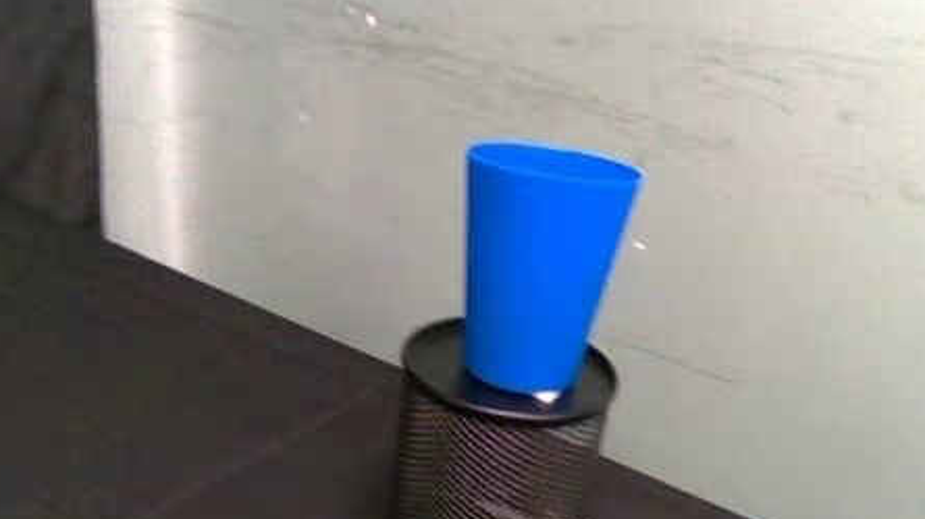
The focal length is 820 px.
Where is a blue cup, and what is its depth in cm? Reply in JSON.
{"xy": [547, 266], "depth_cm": 27.4}
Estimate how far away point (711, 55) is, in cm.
62.5
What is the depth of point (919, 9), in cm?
54.1
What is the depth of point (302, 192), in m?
0.921
